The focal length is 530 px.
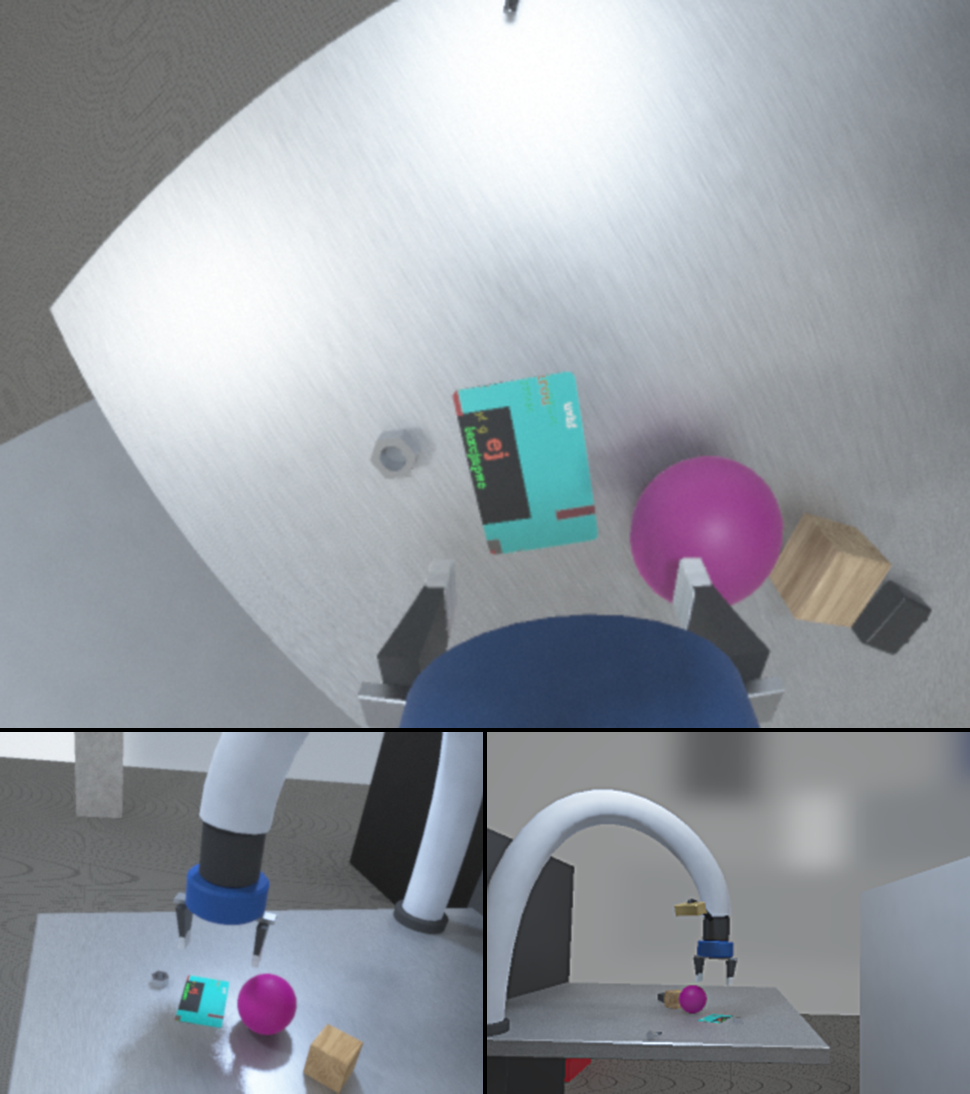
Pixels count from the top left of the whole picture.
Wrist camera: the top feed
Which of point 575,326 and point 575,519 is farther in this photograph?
point 575,519

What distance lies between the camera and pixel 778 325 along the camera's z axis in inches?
8.41

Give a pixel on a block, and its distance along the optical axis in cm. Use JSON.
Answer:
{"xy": [826, 572], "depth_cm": 19.8}

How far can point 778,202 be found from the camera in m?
0.201

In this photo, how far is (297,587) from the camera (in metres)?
0.269

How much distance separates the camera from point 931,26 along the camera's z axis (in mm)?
166

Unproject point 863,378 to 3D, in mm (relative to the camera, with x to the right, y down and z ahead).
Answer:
(185, 6, 215)

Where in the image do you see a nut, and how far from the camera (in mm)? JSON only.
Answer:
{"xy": [388, 464], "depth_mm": 239}

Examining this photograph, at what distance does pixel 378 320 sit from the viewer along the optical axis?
0.229 metres

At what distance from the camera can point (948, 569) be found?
0.238 metres

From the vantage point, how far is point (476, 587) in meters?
0.258

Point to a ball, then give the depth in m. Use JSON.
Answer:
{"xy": [707, 525], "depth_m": 0.177}

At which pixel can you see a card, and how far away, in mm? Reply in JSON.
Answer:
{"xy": [529, 463], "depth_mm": 238}

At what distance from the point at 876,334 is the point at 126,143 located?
1.431m

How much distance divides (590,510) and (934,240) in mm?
224

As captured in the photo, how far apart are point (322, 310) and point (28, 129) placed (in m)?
1.602

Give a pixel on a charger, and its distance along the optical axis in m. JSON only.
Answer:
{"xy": [890, 618], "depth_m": 0.225}

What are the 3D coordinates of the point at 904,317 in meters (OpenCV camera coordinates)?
(0.206, -0.024, 0.206)

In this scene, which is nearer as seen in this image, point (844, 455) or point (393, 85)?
point (393, 85)

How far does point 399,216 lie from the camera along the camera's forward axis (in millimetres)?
217
